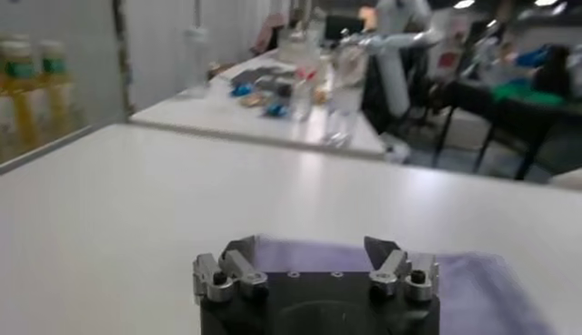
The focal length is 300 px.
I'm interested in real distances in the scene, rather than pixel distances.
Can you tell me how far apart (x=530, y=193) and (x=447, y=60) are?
504.6 centimetres

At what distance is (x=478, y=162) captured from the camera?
3114mm

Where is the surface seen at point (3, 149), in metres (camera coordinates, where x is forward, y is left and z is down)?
(0.541, 0.524, -0.041)

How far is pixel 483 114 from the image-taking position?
2460 mm

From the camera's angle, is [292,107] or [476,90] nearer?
[292,107]

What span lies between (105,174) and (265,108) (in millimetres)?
479

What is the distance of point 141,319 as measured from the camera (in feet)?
0.814

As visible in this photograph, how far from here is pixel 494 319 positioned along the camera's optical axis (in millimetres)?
287

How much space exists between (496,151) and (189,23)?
357.7cm

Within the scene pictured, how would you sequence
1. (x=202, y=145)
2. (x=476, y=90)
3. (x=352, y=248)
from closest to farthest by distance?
(x=352, y=248) → (x=202, y=145) → (x=476, y=90)

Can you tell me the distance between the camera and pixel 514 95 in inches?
87.59

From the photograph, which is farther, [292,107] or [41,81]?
[292,107]

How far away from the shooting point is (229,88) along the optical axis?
1.087 meters

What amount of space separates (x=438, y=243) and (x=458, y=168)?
2908mm

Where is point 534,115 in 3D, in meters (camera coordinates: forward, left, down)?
(1.973, -1.615, -0.379)

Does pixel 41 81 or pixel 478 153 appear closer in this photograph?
pixel 41 81

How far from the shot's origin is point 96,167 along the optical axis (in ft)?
1.523

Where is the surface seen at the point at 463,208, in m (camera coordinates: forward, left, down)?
(0.478, -0.276, 0.058)

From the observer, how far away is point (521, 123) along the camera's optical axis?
2079 millimetres

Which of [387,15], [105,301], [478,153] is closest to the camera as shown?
[105,301]

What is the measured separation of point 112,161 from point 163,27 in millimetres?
2121

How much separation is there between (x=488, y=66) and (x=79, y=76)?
238.71 inches

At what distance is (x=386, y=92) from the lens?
2.197 m
